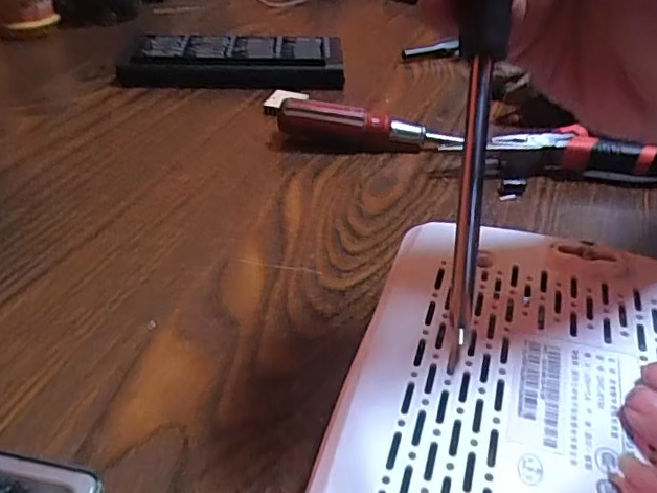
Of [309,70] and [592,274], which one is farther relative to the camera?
[309,70]

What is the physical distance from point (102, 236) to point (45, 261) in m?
0.028

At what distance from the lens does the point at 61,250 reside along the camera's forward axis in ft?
0.882

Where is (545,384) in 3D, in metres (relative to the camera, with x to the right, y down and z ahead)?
(0.064, 0.041, 0.178)

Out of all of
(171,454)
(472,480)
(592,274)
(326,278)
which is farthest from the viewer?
(326,278)

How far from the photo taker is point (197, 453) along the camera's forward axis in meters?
0.194

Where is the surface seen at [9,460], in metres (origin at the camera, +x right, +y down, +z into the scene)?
(-0.095, 0.063, 0.174)

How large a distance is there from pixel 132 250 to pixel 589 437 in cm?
20.0

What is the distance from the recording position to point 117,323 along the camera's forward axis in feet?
0.768

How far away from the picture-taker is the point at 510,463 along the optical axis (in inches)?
6.21

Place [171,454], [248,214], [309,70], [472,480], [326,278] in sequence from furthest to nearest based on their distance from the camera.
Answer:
[309,70], [248,214], [326,278], [171,454], [472,480]

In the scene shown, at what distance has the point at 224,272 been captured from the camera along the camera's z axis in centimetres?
26.1

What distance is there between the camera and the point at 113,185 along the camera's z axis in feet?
1.012

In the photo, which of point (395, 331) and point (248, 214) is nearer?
point (395, 331)

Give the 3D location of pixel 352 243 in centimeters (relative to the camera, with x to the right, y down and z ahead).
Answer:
(1.1, -0.1, 28.2)

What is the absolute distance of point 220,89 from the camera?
0.405 metres

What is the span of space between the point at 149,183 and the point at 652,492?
258 millimetres

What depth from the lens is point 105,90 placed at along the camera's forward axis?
391 millimetres

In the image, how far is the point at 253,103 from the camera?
392 mm

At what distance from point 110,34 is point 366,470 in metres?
0.416

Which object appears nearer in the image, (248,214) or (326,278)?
(326,278)

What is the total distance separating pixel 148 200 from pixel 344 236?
0.338 ft

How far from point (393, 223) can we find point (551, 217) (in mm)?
83
